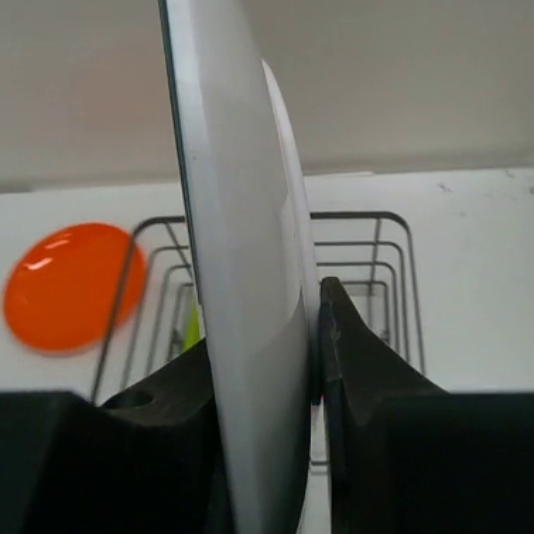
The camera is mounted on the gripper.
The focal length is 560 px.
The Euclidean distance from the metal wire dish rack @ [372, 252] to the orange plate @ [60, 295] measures 33.5 cm.
